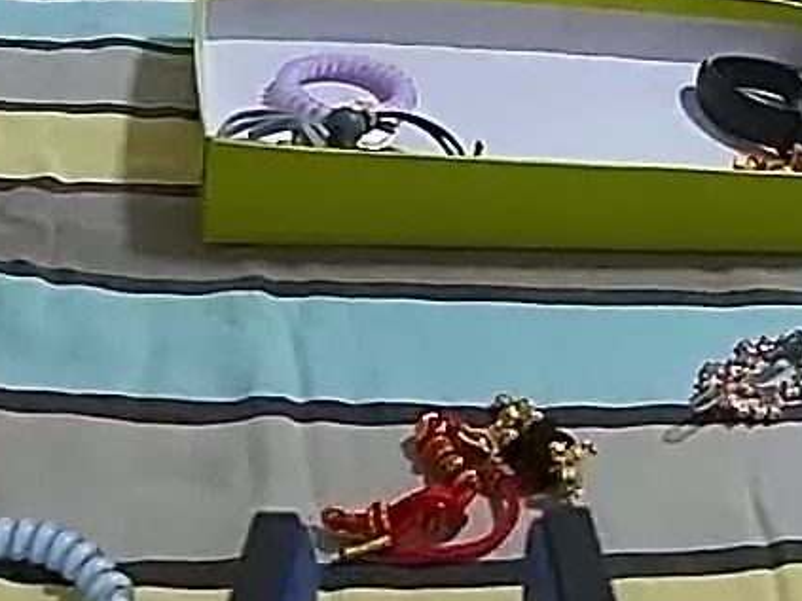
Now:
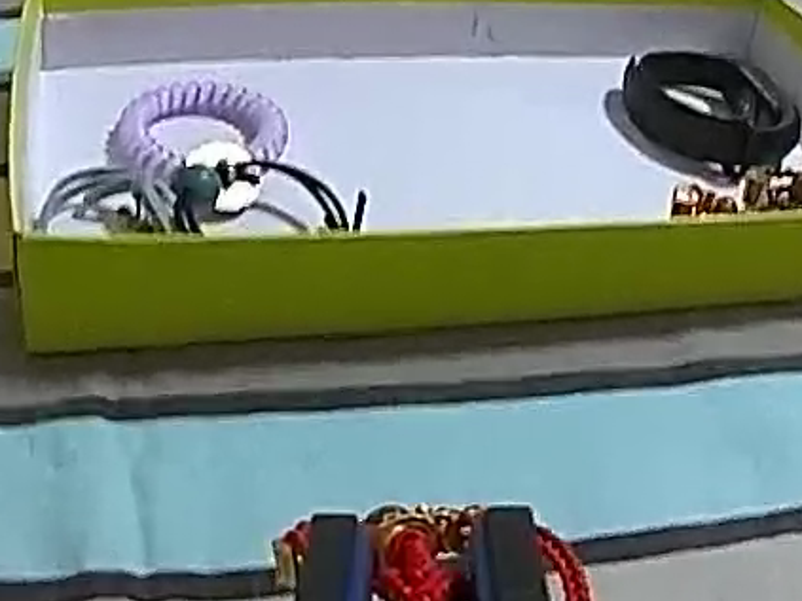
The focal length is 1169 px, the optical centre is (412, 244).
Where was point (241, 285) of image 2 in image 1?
[384, 198]
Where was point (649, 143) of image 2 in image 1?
[715, 127]
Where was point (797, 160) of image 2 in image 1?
out of view
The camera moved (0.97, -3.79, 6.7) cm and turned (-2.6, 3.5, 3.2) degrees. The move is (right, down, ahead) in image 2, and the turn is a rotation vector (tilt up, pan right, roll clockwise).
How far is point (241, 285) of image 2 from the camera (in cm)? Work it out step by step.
Match in image 1: (384, 198)
Lens distortion: small
Without the rotation = (384, 198) rotated by (2.6, -3.5, -3.2) degrees = (308, 148)
Disparity in y = 148 - 285 = -137 px
Pixels from centre = 148 - 244 = -96 px
Depth = (focal length * move down - pixels from centre * move ahead) / disparity = (1169 * (-3.79) - (-96) * 6.7) / (-137) = (-4430.51 - (-643.2)) / (-137) = -3787.31 / (-137) = 27.6 cm
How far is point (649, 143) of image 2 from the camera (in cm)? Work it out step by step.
Match in image 1: (715, 127)
Lens distortion: too large to triangulate
Depth by eye ~ 38.3 cm
